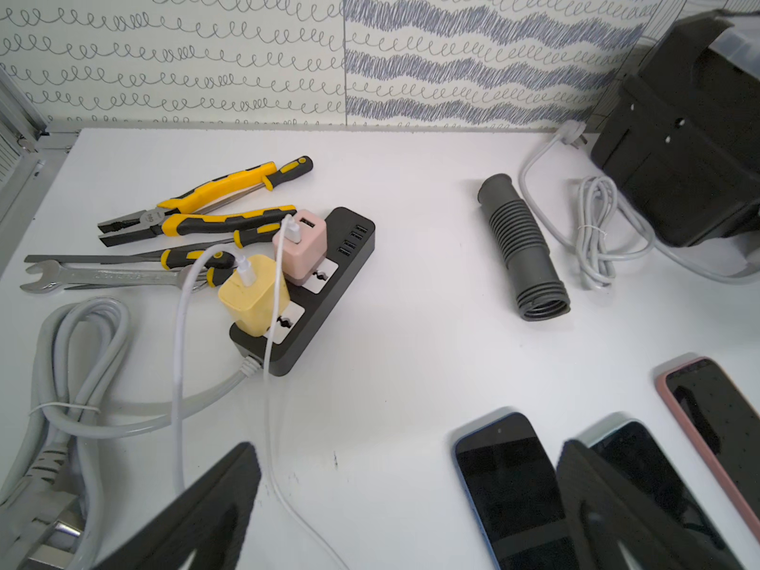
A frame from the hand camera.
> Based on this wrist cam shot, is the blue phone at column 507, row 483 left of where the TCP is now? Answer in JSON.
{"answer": false}
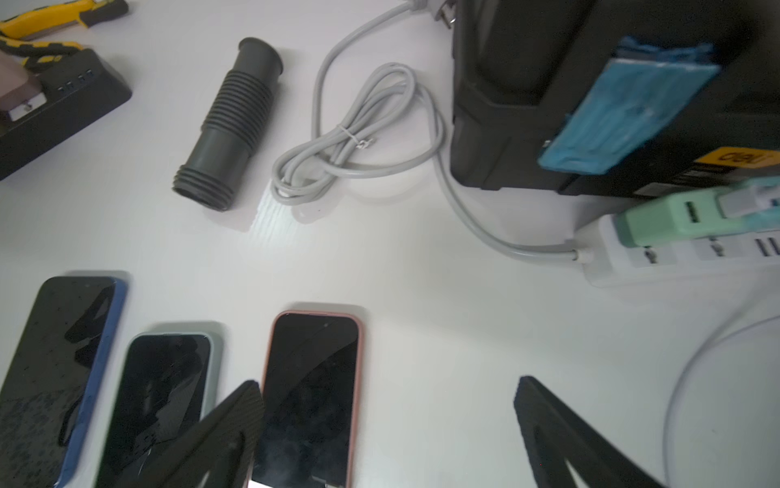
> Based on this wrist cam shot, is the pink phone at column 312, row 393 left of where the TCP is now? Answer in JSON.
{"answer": true}
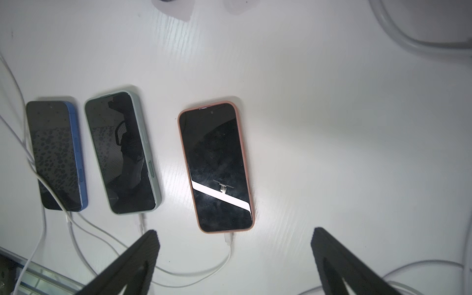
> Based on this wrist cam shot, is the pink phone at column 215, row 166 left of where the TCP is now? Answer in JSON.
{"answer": true}
